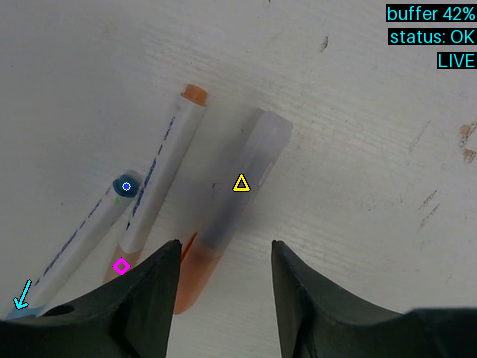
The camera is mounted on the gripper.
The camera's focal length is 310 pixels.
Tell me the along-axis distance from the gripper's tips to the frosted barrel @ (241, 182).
~3.4 cm.

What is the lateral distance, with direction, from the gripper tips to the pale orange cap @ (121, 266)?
Left: 6.0 cm.

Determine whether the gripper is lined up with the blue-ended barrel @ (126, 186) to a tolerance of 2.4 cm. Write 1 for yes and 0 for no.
0

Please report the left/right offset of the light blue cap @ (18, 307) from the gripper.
Left: 12.0 cm.

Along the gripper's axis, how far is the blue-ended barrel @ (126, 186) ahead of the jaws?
~2.6 cm.

